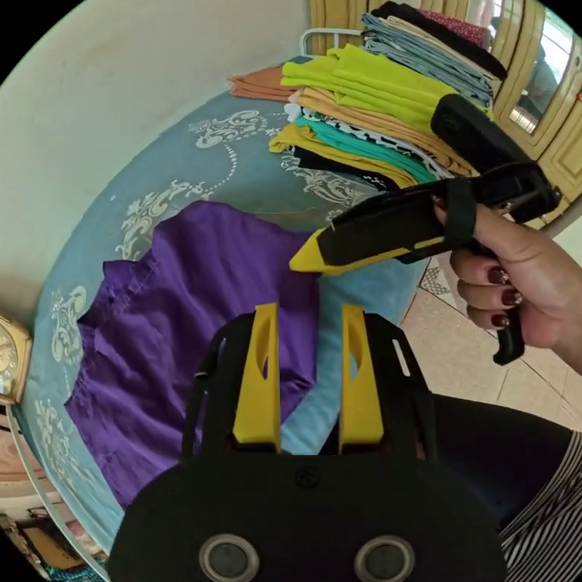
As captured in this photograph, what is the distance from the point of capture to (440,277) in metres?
1.053

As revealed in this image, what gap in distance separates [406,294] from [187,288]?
1.477 ft

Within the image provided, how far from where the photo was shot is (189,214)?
482 millimetres

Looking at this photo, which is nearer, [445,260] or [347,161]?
[347,161]

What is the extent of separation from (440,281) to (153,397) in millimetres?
1353

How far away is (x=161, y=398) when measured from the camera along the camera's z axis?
353mm

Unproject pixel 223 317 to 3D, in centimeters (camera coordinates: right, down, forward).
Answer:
(-13.0, 4.8, 40.0)

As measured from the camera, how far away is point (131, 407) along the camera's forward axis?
1.158 ft

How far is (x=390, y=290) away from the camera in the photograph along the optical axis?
1.300 feet

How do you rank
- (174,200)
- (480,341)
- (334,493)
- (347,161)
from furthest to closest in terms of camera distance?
1. (480,341)
2. (174,200)
3. (347,161)
4. (334,493)

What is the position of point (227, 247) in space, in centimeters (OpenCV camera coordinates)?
(-13.6, -9.3, 44.9)

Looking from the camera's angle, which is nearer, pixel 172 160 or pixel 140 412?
pixel 140 412

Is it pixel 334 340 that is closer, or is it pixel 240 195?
pixel 334 340

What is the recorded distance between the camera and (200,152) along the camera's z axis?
0.665 metres

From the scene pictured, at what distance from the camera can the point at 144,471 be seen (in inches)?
11.94

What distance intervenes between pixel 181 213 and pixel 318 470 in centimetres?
57.2

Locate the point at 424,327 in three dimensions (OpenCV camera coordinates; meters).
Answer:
(0.707, 0.183, 0.990)

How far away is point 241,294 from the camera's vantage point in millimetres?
411

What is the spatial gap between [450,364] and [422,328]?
0.258 metres

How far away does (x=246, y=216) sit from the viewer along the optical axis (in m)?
0.474

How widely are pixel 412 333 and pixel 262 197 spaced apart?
37.47 inches

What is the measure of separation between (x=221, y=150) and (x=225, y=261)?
19.19 inches

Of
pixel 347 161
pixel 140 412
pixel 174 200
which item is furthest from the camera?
pixel 174 200
